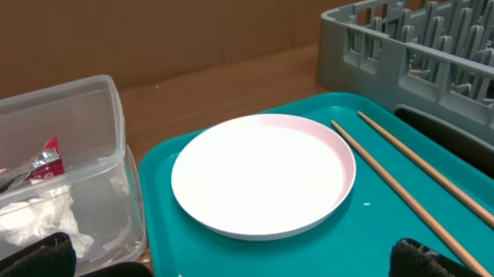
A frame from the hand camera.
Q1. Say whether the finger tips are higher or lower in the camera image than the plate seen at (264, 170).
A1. lower

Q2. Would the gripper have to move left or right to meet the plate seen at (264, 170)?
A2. right

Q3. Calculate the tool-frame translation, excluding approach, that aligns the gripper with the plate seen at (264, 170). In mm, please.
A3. 32 right / 116 down

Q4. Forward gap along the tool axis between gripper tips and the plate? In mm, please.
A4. 227

